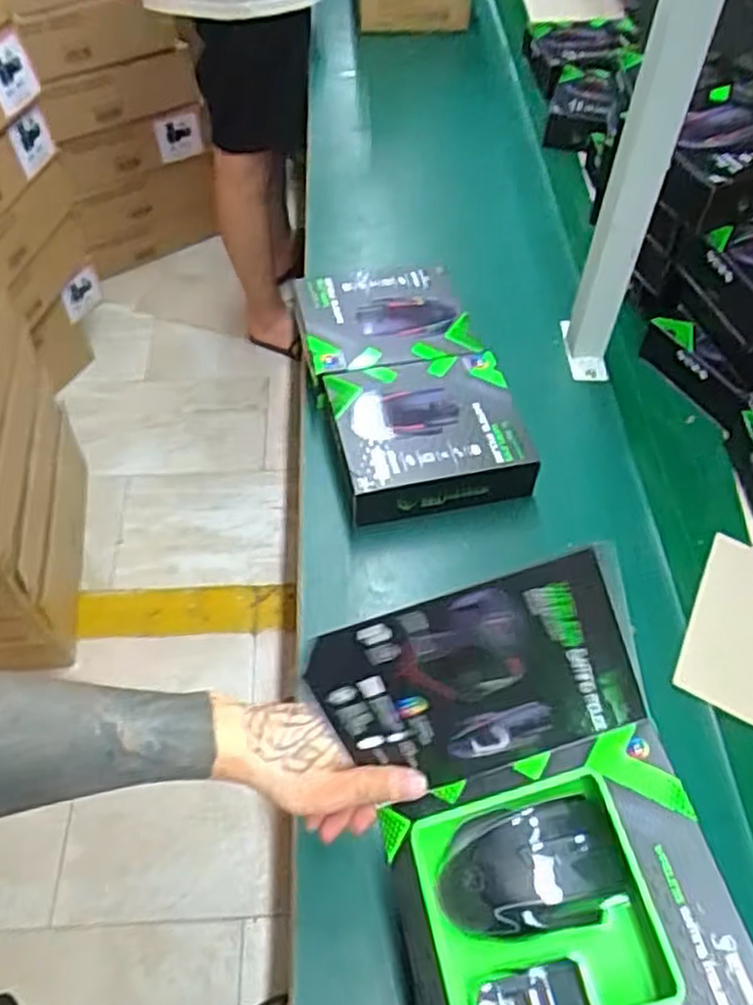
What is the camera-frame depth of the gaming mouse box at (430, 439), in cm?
79.4
